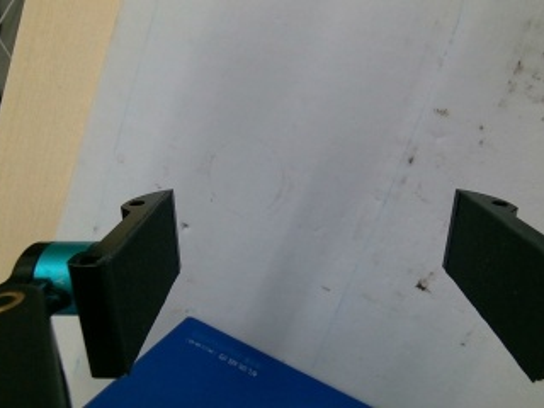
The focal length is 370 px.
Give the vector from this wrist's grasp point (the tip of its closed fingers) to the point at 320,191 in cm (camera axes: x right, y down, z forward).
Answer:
(1.8, -1.5, 11.5)

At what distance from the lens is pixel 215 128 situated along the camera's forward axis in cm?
23.8

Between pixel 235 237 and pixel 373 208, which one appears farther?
pixel 235 237

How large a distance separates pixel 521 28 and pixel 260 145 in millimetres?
158

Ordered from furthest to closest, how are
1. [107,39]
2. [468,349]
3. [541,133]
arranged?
1. [107,39]
2. [468,349]
3. [541,133]

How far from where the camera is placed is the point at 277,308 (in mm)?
242

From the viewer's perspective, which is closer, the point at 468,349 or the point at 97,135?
the point at 468,349

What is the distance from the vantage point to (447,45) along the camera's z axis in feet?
0.669

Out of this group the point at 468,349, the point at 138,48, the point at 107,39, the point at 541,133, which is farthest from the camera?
the point at 107,39

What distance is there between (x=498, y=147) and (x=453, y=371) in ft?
0.449

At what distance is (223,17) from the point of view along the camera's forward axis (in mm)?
230

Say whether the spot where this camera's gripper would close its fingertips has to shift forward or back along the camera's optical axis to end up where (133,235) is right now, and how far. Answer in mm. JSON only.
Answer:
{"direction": "back", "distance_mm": 33}

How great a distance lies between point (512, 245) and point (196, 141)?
19.8 centimetres

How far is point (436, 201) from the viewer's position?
21.4 centimetres

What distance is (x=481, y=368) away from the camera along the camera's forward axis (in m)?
0.218

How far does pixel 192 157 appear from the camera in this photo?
243mm

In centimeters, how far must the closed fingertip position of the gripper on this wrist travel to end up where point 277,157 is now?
12.4

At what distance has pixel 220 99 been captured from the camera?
0.773 feet

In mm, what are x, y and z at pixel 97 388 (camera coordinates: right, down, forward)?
(-131, 139, 279)

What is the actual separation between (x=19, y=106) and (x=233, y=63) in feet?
0.601

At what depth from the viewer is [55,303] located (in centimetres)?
7.3

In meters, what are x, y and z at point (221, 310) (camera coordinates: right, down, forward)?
(-0.034, 0.072, 0.250)

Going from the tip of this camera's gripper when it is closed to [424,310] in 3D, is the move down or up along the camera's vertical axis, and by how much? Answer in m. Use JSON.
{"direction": "down", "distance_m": 0.057}

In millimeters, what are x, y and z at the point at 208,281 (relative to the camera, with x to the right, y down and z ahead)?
(-43, 52, 250)

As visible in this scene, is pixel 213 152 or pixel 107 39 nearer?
pixel 213 152

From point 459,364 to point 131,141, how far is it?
0.833ft

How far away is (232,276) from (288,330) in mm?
51
